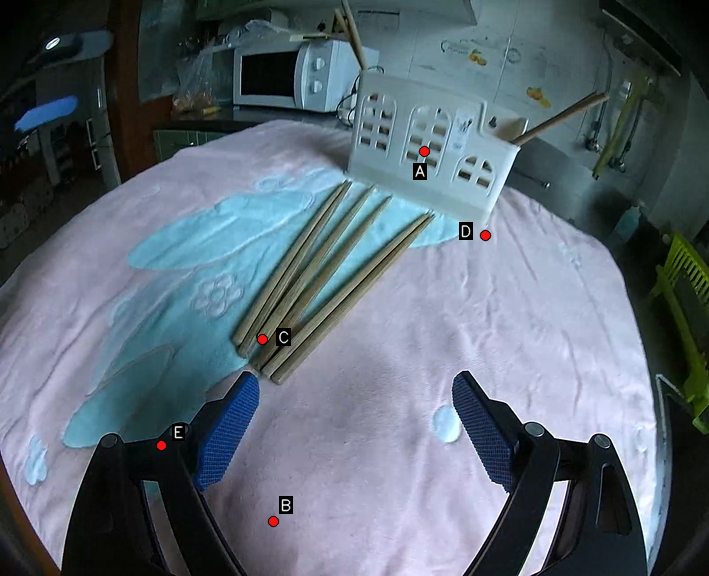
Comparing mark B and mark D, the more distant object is mark D.
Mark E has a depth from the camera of 5.8 cm.
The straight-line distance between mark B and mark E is 7.1 cm.
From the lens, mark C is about 15.0 cm away.
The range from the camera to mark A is 25.9 cm.
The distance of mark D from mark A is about 11.5 cm.
